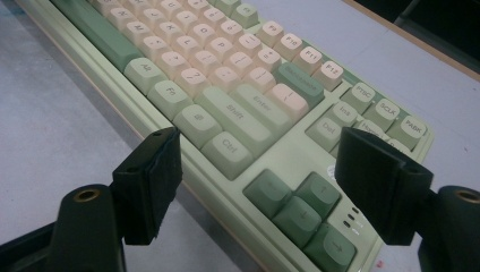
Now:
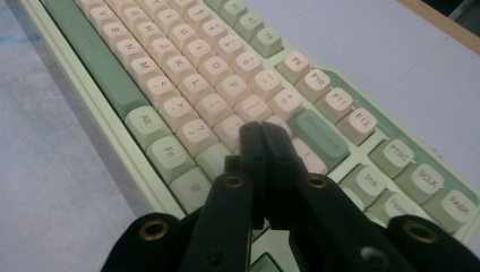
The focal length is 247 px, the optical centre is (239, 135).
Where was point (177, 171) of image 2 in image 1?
[180, 105]
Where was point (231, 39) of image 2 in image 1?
[214, 11]
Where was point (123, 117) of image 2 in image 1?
[123, 67]
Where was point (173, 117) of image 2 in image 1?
[171, 65]
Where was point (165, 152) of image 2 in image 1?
[168, 91]
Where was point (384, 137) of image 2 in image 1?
[350, 86]
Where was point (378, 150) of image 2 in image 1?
[347, 94]
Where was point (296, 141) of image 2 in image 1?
[280, 85]
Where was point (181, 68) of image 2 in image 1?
[173, 31]
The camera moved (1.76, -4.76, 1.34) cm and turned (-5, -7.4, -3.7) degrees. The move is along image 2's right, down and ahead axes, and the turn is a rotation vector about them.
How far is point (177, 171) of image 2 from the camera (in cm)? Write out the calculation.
Match in image 1: (180, 105)
Lens distortion: small
Without the rotation = (180, 105) rotated by (5, 7.4, 3.7) degrees = (215, 81)
Parallax in y = 81 - 171 = -90 px
Pixels from centre = 81 - 135 = -54 px
Depth = (focal length * move down - pixels from centre * move ahead) / parallax = (247 * (-4.76) - (-54) * 1.34) / (-90) = (-1175.72 - (-72.36)) / (-90) = -1103.36 / (-90) = 12.3 cm
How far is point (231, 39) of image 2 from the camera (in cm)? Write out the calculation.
Match in image 1: (214, 11)
Lens distortion: small
Without the rotation = (214, 11) rotated by (5, 7.4, 3.7) degrees = (255, -17)
Parallax in y = -17 - 39 = -56 px
Pixels from centre = -17 - 135 = -152 px
Depth = (focal length * move down - pixels from centre * move ahead) / parallax = (247 * (-4.76) - (-152) * 1.34) / (-56) = (-1175.72 - (-203.68)) / (-56) = -972.04 / (-56) = 17.4 cm
